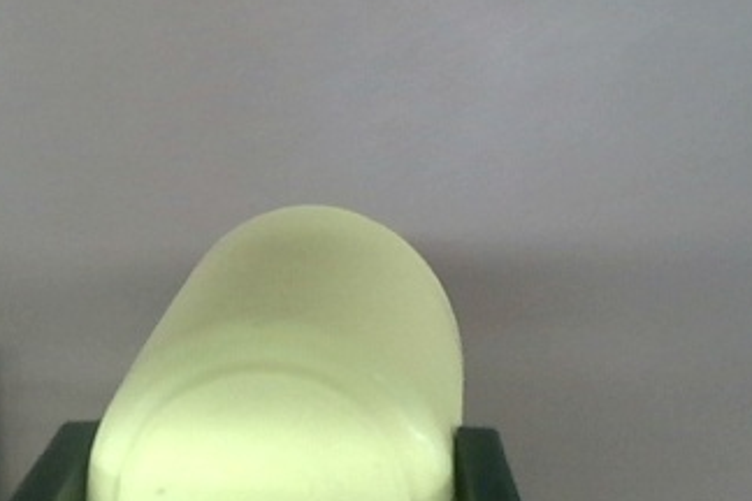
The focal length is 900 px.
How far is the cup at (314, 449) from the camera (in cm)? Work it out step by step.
Physical size ≈ 5.4 cm
Edge pixels: (98, 431), (454, 462)
Apparent size = √((454 − 98)² + (462 − 431)²) = 357 px
Depth = focal length × physical size / apparent size = 900 × 5.4 / 357 = 13.6 cm
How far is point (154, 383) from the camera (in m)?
0.135
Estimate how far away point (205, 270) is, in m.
0.197
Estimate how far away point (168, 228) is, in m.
0.383
